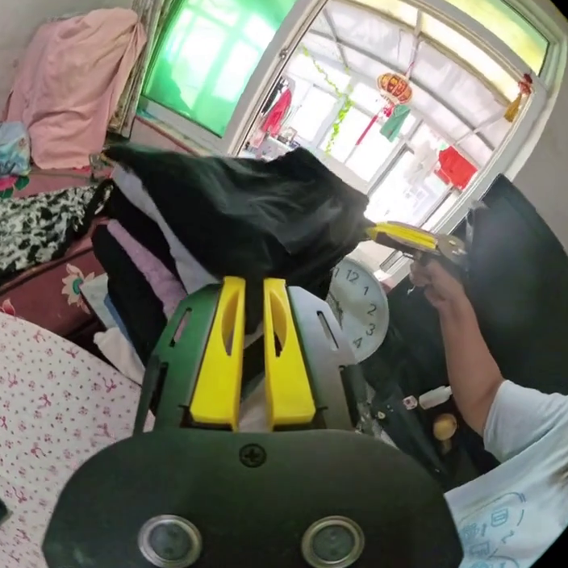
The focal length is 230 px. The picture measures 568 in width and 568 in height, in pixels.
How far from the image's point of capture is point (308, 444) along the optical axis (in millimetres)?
50

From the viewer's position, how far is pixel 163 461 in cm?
4.0

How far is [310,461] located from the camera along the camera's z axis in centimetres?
4.6

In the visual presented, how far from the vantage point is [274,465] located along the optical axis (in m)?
0.045

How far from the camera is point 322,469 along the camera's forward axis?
0.147ft

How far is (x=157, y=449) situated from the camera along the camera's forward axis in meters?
0.042
